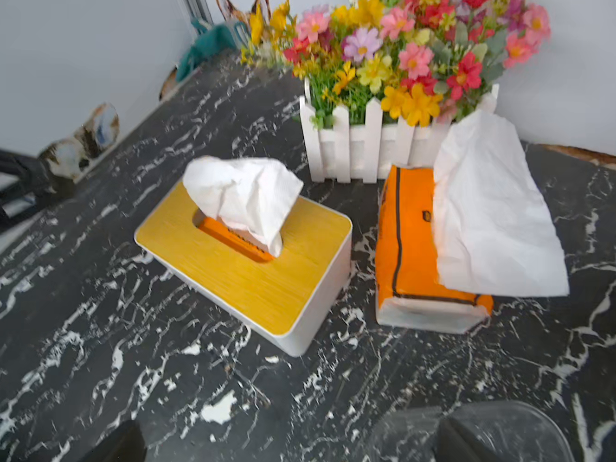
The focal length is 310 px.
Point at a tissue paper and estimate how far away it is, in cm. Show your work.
Pixel: (499, 251)
Edges: (482, 111), (505, 295)
Size in the image = sqrt((505 - 482)^2 + (295 - 111)^2) = 185 px
Physical size ≈ 14.4 cm
Depth = focal length * physical size / size in the image = 310 * 14.4 / 185 = 24.1 cm
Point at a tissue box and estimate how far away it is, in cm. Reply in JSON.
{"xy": [416, 304], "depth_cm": 28.2}
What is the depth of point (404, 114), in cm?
30.4
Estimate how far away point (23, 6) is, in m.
0.466
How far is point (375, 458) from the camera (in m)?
0.293
